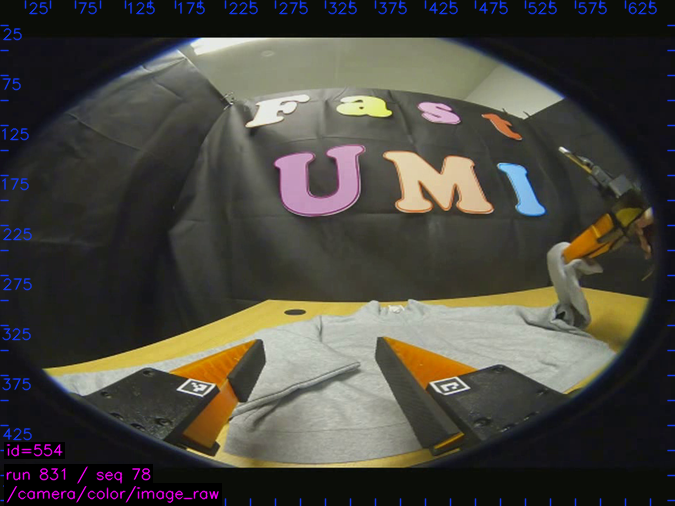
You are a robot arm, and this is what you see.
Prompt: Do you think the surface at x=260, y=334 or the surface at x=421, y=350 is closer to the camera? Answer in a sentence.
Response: The surface at x=421, y=350 is closer.

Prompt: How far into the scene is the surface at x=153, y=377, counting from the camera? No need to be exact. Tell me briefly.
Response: Depth: 6 centimeters.

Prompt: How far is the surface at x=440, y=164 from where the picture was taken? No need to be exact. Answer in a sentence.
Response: I'd say 70 centimeters.

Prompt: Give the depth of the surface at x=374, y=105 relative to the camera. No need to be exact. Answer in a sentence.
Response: I'd estimate 75 centimeters.

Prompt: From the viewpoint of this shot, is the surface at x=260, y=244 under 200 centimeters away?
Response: Yes

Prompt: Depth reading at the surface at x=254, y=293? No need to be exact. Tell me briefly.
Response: Roughly 72 centimeters from the viewpoint.

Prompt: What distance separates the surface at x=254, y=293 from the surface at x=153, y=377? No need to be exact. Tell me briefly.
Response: Around 70 centimeters, point to point.

